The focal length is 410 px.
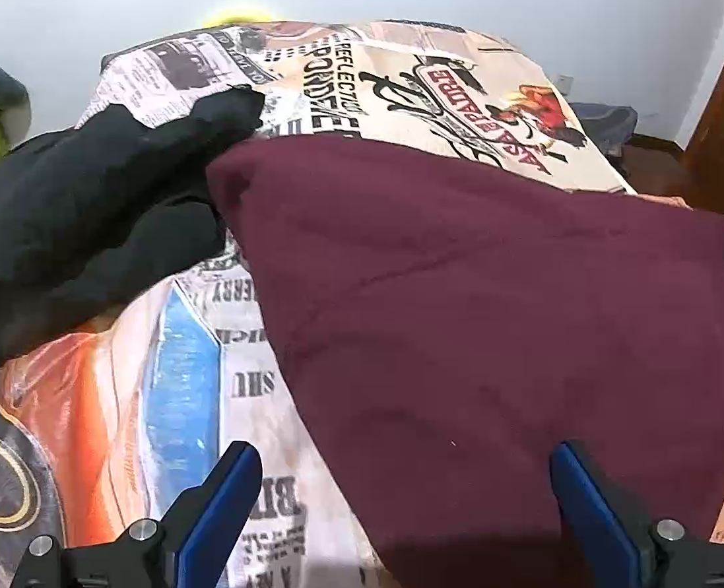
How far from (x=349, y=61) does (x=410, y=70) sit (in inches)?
3.66

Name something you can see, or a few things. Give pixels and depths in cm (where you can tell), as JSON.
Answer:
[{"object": "maroon garment", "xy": [492, 334]}, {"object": "black garment", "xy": [94, 228], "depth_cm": 22.6}]

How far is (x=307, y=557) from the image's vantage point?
13.2 centimetres

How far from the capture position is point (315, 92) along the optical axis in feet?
1.596

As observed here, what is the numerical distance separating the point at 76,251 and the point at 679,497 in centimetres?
35.9

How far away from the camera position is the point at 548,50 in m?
1.298

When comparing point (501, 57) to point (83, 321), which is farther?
point (501, 57)

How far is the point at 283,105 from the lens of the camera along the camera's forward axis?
42.0cm

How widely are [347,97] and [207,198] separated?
0.973 feet

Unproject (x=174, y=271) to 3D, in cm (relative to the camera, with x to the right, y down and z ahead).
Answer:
(-12.9, -1.8, 25.7)

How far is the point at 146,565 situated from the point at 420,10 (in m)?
1.549

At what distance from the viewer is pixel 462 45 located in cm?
59.5

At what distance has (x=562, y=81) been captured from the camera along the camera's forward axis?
55.62 inches

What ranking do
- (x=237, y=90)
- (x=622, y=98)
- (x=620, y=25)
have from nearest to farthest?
(x=237, y=90)
(x=620, y=25)
(x=622, y=98)

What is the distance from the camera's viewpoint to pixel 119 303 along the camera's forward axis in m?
0.250

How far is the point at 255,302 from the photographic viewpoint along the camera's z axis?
23.1cm

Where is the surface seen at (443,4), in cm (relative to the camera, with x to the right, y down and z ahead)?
(25.0, -104.0, 114.9)

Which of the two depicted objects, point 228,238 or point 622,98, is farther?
point 622,98
